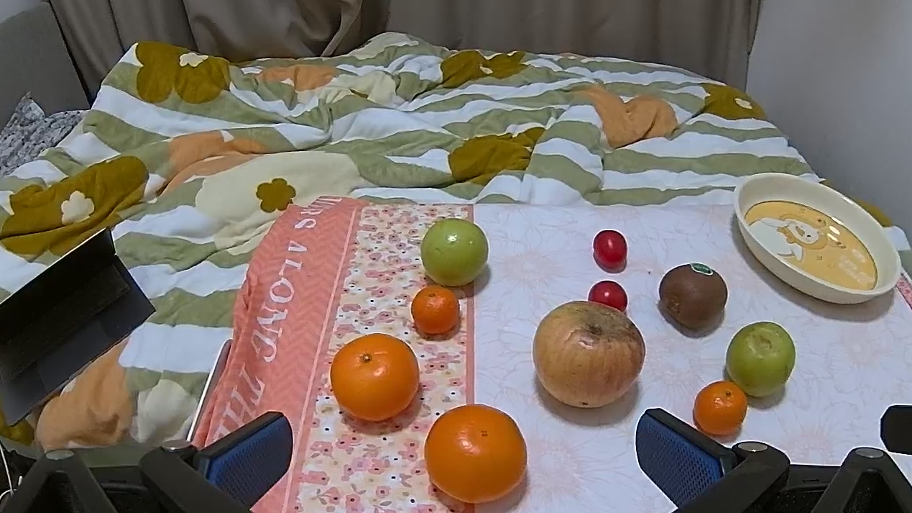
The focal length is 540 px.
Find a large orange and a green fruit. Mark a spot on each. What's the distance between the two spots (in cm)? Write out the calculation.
Large orange: pixel (475, 450), depth ≈ 28.5 cm
Green fruit: pixel (456, 249), depth ≈ 41.8 cm
Difference in the image plane ≈ 12.1 cm
Depth difference = 41.8 - 28.5 = 13.3 cm
Distance = √(difference in the image plane² + depth difference²) = √(12.1² + 13.3²) = 18.0 cm
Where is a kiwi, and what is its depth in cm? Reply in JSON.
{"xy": [691, 294], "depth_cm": 38.8}
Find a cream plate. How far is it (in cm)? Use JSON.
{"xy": [811, 236], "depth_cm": 49.1}
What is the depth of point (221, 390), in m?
0.323
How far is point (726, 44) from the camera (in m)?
1.391
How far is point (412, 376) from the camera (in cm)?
34.2
